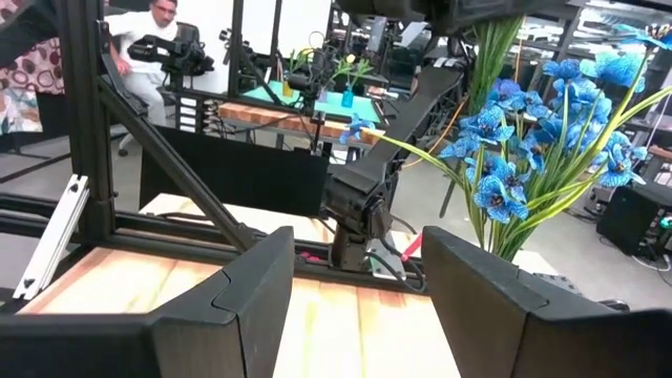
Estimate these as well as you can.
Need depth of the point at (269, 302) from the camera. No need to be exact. 3 inches from the camera.
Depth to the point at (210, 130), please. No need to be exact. It's 62 inches away.
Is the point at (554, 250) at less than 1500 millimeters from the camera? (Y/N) N
